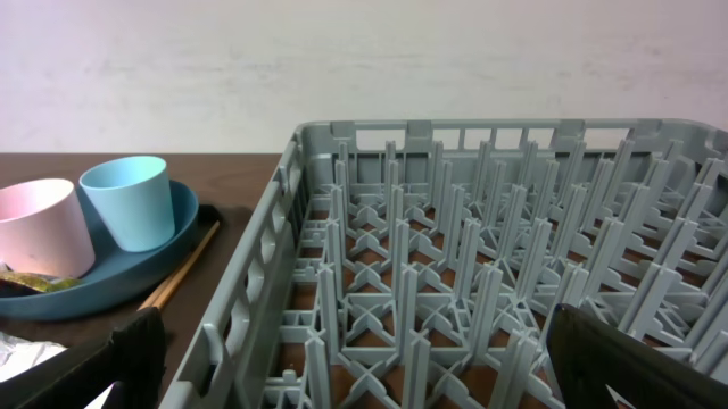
Taking point (x=124, y=335) as the reference, how far behind it is the rack pegs at pixel (x=465, y=259) in depth (millimetres)? No need to be exact.

222 millimeters behind.

is point (x=383, y=223) behind point (x=672, y=342) depth-wise

yes

What's the range from the camera to point (x=64, y=248) (millimetres)? No need to be exact.

Estimated at 333 millimeters.

Is point (x=118, y=285) located more distant from the camera compared to point (x=79, y=98)?

no

